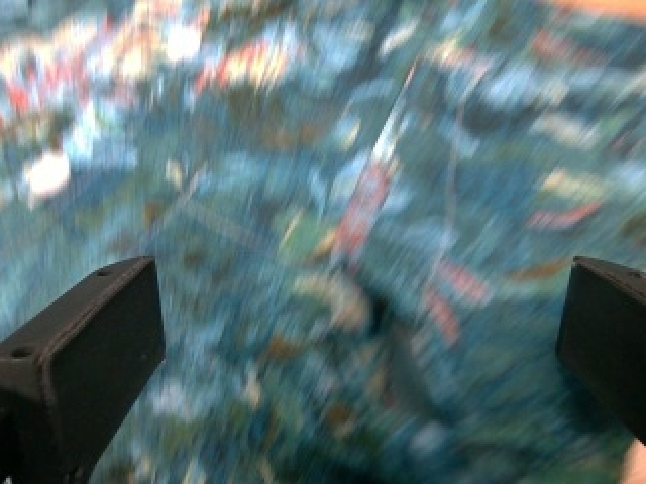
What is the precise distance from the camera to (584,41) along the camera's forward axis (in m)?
0.166

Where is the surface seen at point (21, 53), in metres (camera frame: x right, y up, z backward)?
(-0.124, 0.077, -0.178)

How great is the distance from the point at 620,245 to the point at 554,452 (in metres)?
0.053

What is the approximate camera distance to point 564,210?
4.80 inches

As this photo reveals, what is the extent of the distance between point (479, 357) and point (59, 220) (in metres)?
0.131

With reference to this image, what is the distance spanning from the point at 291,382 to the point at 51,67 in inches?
6.21

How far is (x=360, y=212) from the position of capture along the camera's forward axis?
0.132 metres

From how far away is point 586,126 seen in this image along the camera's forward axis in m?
0.140

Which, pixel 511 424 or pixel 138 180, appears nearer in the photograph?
pixel 511 424

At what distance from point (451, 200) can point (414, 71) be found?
6.4cm

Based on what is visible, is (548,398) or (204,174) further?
(204,174)

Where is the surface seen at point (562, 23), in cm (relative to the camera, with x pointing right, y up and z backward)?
(9.4, 8.6, -17.1)

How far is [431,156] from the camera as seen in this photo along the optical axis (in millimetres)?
134

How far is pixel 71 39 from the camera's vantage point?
180mm

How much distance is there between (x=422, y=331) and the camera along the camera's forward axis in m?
0.115

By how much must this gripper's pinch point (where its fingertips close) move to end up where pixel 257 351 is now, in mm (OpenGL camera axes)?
(-25, -22, -2)

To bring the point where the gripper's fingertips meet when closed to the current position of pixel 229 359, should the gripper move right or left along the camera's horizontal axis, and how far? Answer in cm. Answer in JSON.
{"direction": "left", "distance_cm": 3.2}

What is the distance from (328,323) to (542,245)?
5.8 cm

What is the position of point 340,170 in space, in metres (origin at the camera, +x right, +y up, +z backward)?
(0.005, 0.023, -0.141)

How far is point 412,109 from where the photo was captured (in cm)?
15.2

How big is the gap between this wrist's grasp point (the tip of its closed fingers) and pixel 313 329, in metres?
0.020

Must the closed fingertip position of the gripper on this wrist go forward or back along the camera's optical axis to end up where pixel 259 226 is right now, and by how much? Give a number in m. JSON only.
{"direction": "forward", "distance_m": 0.020}

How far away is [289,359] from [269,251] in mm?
32

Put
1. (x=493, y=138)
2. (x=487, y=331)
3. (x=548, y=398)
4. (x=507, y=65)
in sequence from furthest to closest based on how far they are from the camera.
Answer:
1. (x=507, y=65)
2. (x=493, y=138)
3. (x=487, y=331)
4. (x=548, y=398)

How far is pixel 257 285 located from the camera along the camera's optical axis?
0.405 feet

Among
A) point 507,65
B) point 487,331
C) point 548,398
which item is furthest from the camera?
point 507,65

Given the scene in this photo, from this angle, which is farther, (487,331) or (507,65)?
(507,65)
